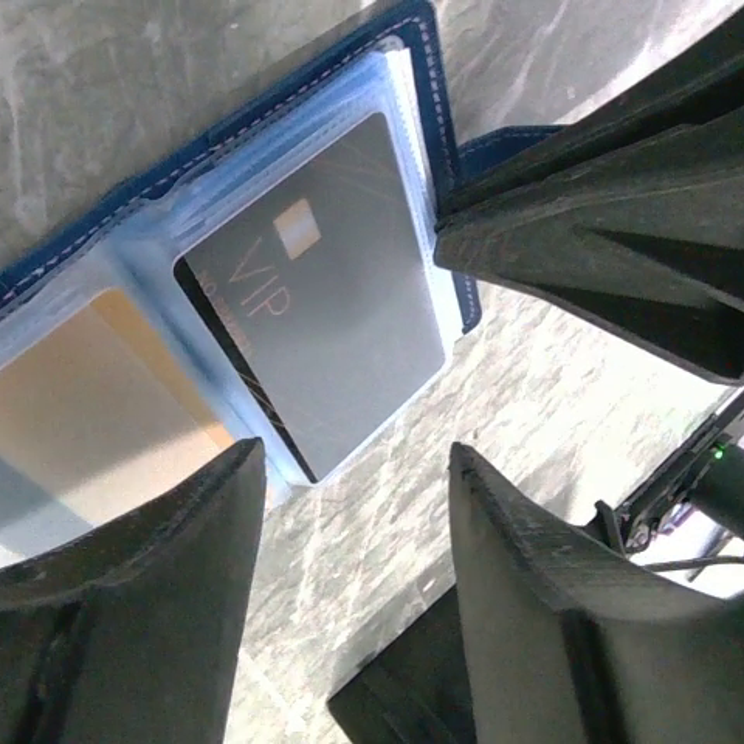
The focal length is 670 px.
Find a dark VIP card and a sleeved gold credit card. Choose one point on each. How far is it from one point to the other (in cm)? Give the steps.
Dark VIP card: pixel (324, 303), depth: about 15.5 cm
Sleeved gold credit card: pixel (61, 411), depth: about 12.4 cm
Difference across the image: about 5.2 cm
Depth difference = 15.5 - 12.4 = 3.1 cm
Straight-line distance = sqrt(difference across the image^2 + depth difference^2) = sqrt(5.2^2 + 3.1^2) = 6.1 cm
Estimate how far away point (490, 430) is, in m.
0.28
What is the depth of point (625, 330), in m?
0.16
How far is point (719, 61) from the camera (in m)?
0.13
